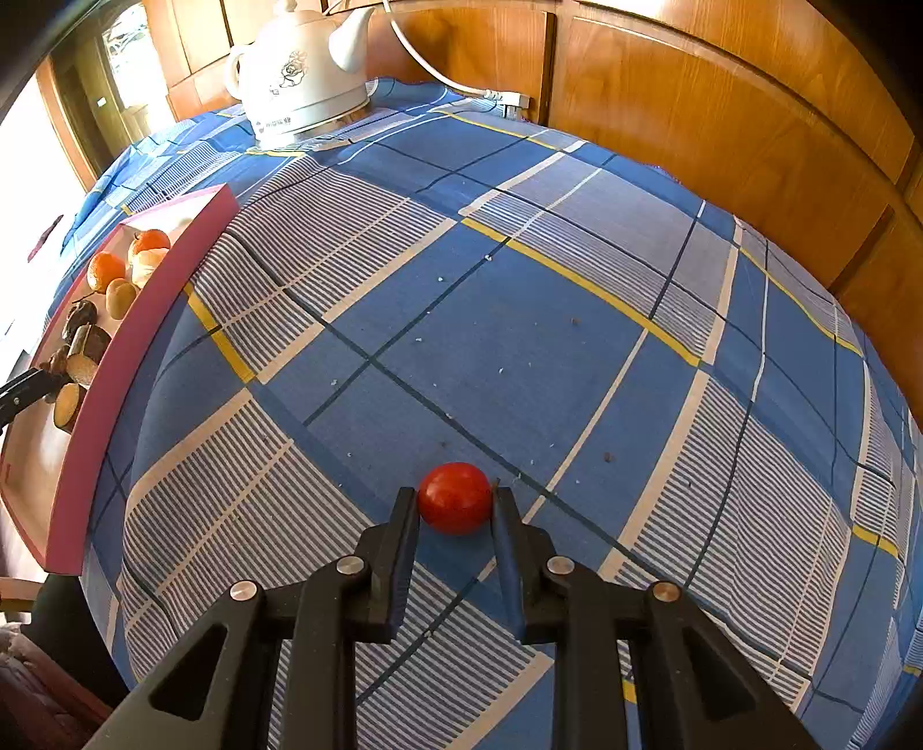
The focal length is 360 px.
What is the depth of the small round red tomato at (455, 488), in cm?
12.3
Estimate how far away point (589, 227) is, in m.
0.205
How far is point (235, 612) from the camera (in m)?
0.057
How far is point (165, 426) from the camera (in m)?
0.127
